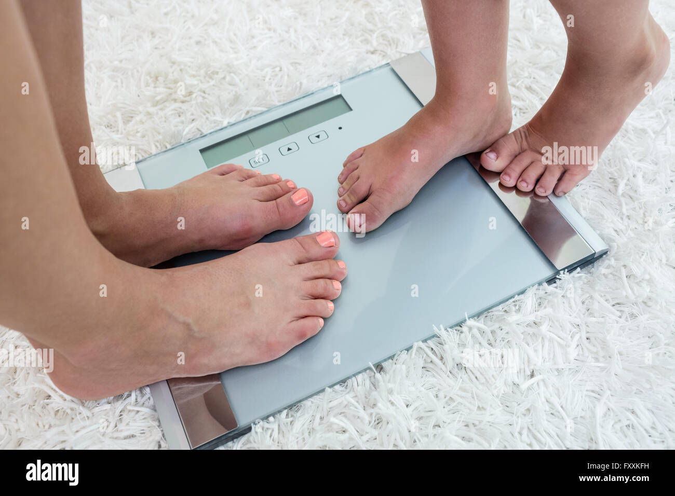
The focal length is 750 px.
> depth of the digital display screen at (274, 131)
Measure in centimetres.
About 67.7cm.
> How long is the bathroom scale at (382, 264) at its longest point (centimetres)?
About 35.9cm.
